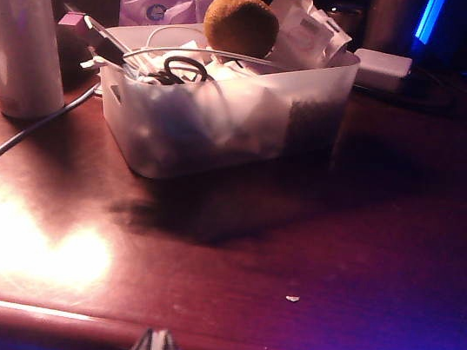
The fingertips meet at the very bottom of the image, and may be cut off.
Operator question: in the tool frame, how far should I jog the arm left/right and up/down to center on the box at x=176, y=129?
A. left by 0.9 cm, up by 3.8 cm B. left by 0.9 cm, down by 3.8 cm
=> B.
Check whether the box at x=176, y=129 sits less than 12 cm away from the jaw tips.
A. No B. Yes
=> A.
